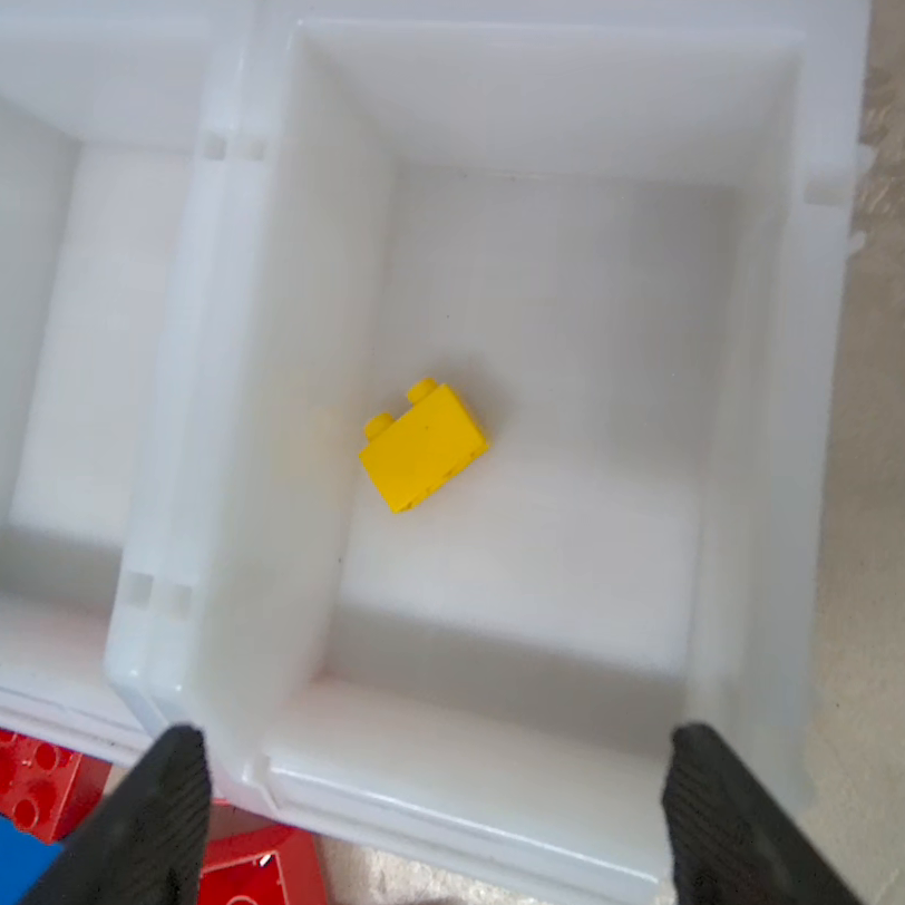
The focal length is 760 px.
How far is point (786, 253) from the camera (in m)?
0.132
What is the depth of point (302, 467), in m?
0.190
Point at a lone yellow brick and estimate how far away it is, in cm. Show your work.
Location: (424, 445)
Opposite edges: (371, 480), (465, 407)
Span in pixels = √((465 - 371)² + (480 - 407)²) = 119 px
Real span ≈ 3.2 cm
Depth = focal length × real span / span in pixels = 760 × 3.2 / 119 = 20.4 cm
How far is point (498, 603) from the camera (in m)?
0.211
